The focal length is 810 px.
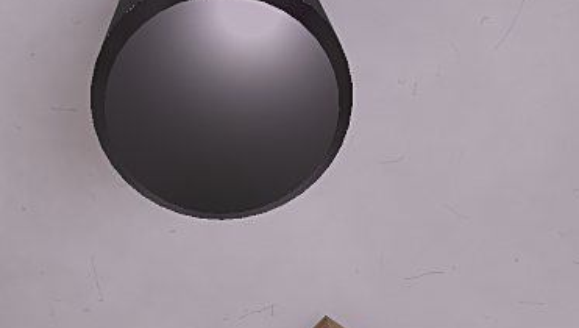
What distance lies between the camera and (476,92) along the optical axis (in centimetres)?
33.8

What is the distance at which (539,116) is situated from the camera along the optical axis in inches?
13.59

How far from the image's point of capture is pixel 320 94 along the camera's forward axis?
0.200 metres

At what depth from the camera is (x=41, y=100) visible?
0.321 metres

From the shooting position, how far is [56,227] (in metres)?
0.347
